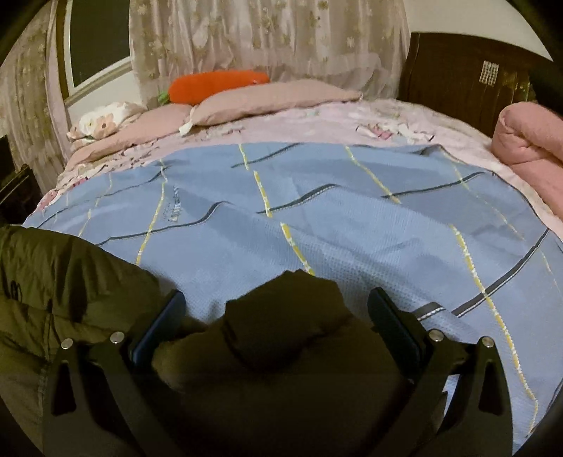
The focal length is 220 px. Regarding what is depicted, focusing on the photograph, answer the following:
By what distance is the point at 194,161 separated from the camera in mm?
346

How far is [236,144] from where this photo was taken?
1.216 feet

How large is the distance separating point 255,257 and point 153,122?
32.08 inches

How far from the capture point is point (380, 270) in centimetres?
13.5

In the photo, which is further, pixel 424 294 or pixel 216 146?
pixel 216 146

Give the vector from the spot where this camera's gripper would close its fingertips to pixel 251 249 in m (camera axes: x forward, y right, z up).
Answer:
(0.042, -0.023, 0.021)

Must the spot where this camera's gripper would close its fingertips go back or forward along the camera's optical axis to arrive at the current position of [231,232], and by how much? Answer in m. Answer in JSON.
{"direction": "forward", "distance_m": 0.061}

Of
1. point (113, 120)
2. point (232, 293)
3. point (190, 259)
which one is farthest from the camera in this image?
point (113, 120)

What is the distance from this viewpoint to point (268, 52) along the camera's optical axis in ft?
2.749

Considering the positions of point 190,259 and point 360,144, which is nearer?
point 190,259

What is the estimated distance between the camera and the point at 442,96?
763 millimetres

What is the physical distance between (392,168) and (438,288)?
202 mm

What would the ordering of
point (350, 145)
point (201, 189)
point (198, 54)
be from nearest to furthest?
point (201, 189) < point (350, 145) < point (198, 54)

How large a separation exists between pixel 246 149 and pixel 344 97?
68.0cm

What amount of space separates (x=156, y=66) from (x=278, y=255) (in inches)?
46.72

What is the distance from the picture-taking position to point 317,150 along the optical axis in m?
0.323

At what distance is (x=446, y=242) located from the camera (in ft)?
0.492

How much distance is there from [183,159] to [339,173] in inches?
10.71

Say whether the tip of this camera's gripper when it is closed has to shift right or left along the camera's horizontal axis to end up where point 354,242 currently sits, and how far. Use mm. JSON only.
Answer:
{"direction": "right", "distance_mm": 58}

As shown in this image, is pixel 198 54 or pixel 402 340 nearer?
pixel 402 340

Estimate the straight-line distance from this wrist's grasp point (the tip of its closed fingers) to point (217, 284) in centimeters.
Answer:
4.8

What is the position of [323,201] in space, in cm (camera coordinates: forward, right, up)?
(21.2, 4.4, 2.7)

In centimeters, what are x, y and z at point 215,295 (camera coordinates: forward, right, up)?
(13.9, -4.3, -4.6)

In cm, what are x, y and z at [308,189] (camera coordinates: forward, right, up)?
(23.2, 3.2, 4.3)

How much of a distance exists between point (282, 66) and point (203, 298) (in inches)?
46.23

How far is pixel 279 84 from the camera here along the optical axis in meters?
0.793

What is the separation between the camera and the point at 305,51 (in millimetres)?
854
